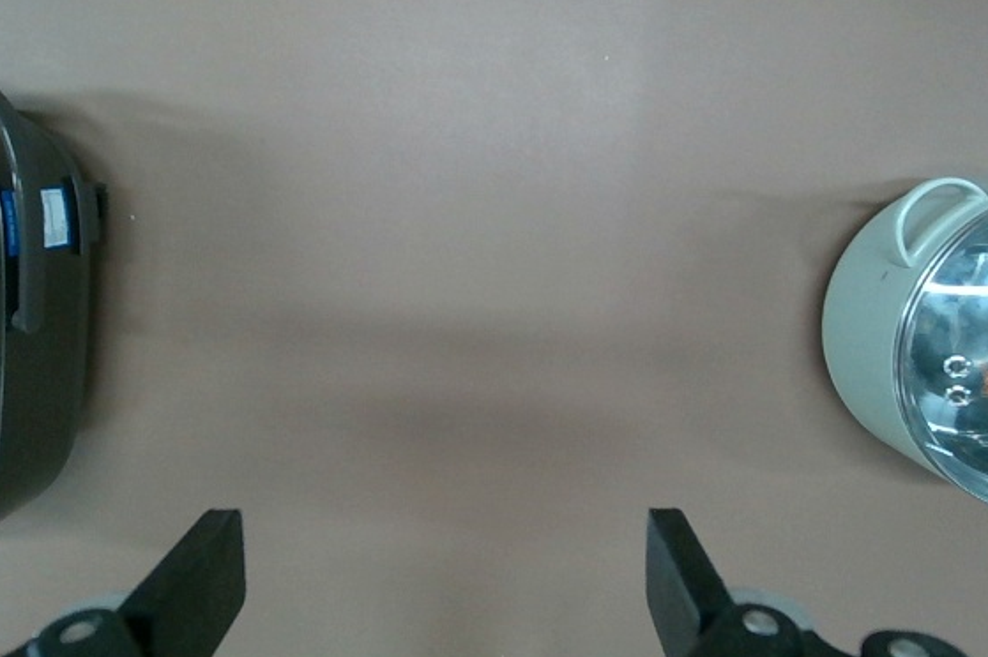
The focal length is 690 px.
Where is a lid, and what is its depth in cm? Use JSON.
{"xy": [972, 347], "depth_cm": 56.0}
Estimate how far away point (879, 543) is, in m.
0.63
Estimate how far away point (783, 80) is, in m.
0.58
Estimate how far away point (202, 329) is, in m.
0.62
